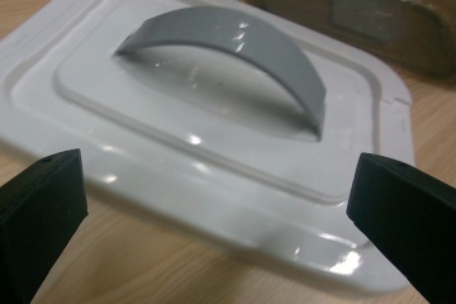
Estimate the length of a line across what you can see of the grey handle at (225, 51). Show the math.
True span ≈ 10.2 cm
Endpoints: (149, 20), (324, 92)
Span in pixels = √((324 − 149)² + (92 − 20)²) = 189 px
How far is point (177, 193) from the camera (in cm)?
12.6
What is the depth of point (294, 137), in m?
0.156
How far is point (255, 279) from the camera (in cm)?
12.1
